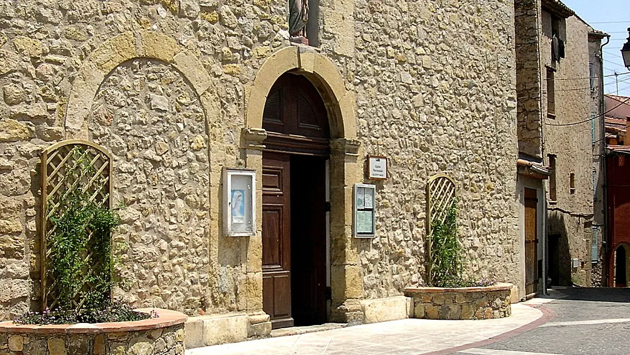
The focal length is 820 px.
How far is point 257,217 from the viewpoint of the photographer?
31.9ft

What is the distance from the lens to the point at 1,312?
7203 millimetres

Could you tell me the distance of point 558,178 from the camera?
22.3m

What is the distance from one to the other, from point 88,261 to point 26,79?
5.82 ft

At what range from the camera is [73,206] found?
7.61m

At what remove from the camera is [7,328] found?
22.7ft

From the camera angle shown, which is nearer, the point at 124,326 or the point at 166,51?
the point at 124,326

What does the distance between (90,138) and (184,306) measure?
6.94 ft

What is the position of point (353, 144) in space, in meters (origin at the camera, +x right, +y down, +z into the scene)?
(0.53, -0.44, 11.16)

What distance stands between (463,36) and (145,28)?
6.71 metres

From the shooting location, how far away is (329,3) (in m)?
10.8

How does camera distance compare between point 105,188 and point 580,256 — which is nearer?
point 105,188

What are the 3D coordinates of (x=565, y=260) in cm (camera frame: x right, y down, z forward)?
(687, 228, 2248)

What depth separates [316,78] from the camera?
1072 centimetres

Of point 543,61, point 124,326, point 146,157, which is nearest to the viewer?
point 124,326

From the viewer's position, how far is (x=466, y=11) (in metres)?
13.8

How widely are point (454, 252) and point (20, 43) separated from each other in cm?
773

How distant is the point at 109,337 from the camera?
22.7ft

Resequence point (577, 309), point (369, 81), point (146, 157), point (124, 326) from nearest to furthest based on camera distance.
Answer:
point (124, 326) → point (146, 157) → point (369, 81) → point (577, 309)

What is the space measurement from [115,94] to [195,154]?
3.99 feet

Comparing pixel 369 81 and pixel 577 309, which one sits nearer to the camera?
pixel 369 81

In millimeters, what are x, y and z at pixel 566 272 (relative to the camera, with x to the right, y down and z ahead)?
(6917, 2597, 22500)

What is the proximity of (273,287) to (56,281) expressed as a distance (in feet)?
11.0
